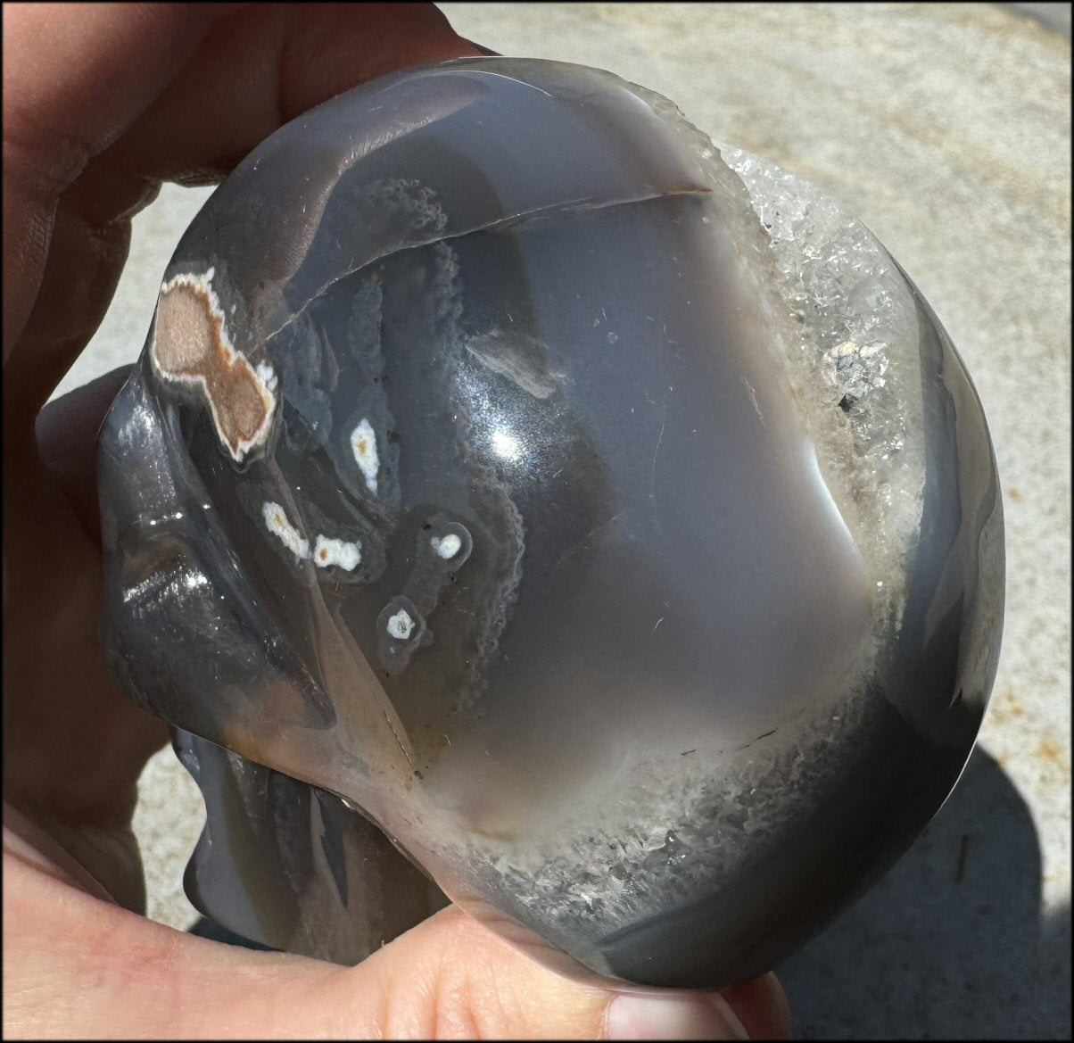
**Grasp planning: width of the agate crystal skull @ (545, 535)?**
The agate crystal skull @ (545, 535) has a width of 7.6 centimetres.

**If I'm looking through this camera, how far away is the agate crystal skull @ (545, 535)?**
The agate crystal skull @ (545, 535) is at a depth of 14.7 centimetres.

